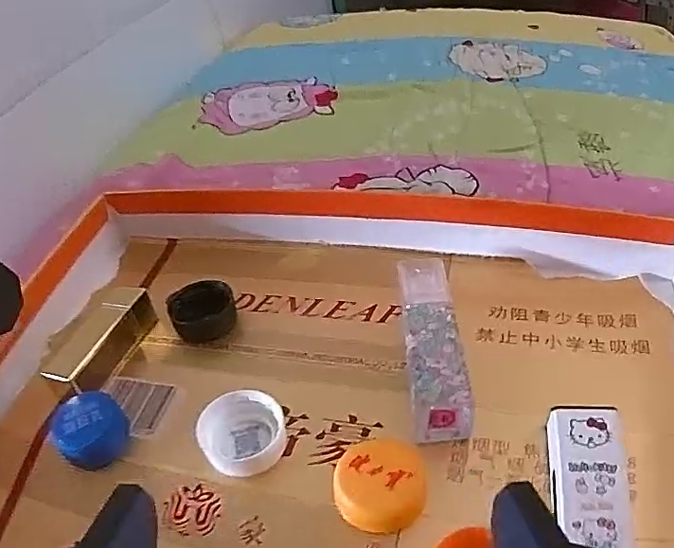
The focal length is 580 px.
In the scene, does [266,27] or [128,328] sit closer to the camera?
[128,328]

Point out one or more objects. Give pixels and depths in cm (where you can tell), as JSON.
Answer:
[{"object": "glitter-filled clear box", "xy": [434, 364]}, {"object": "white cartoon-cat box", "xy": [591, 478], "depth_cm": 16.3}, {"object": "white cap", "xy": [242, 433], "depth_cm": 19.6}, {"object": "gold box", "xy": [108, 341], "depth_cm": 23.2}, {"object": "orange-rimmed cardboard tray", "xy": [392, 203], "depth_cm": 26.3}]

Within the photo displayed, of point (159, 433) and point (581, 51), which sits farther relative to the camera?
point (581, 51)

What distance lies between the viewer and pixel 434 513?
17.3 cm

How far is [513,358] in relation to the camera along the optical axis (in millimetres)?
219

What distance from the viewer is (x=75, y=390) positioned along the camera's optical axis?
0.703ft

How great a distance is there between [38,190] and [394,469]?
32.8cm

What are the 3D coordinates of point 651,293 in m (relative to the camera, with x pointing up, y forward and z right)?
(-0.006, 0.234, 0.141)

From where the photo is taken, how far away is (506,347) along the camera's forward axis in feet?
0.731

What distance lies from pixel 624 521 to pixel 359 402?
0.103 m

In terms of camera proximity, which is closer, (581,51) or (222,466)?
(222,466)

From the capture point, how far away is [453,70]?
461 mm

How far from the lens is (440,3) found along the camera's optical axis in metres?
1.693

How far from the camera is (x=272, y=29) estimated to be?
2.084 feet

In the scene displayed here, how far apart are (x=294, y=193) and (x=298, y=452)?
128 millimetres

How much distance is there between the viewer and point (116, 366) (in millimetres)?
237

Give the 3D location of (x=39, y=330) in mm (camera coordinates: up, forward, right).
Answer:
(-25, 253, -144)

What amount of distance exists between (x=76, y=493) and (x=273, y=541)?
0.265 feet
